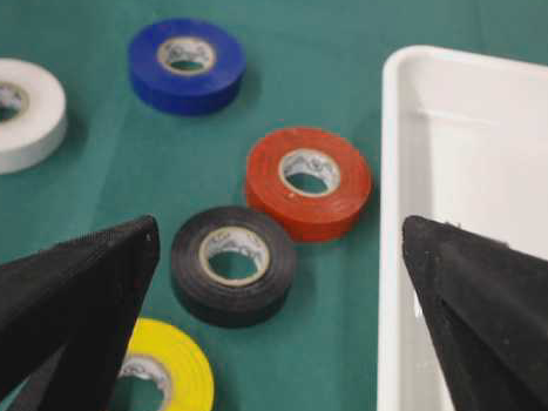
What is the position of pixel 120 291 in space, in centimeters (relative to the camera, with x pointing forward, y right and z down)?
(13.2, -2.6, 1.5)

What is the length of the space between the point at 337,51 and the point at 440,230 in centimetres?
41.0

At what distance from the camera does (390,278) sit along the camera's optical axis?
36.5 centimetres

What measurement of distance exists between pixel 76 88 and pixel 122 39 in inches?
2.16

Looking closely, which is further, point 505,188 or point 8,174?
point 505,188

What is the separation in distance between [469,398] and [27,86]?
0.382 meters

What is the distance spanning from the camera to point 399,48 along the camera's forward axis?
539 millimetres

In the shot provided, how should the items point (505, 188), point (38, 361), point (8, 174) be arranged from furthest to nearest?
point (505, 188)
point (8, 174)
point (38, 361)

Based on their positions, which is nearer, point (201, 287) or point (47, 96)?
point (201, 287)

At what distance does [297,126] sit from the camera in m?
0.476

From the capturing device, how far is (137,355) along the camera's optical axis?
351mm

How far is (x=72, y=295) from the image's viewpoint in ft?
0.360

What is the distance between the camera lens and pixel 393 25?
1.819ft

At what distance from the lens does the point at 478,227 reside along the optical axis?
44.6cm

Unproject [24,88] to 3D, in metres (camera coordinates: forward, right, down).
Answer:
(0.444, -0.144, -0.067)

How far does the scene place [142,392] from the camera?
0.353 meters

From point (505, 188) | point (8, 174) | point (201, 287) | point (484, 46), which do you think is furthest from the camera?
point (484, 46)

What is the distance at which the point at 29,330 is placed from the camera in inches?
3.82

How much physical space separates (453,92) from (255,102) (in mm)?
127

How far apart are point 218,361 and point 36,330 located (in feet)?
0.916

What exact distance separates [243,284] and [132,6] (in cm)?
24.4

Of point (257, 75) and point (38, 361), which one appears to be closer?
point (38, 361)

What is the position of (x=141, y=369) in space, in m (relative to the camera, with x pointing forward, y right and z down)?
(0.354, -0.061, 0.076)
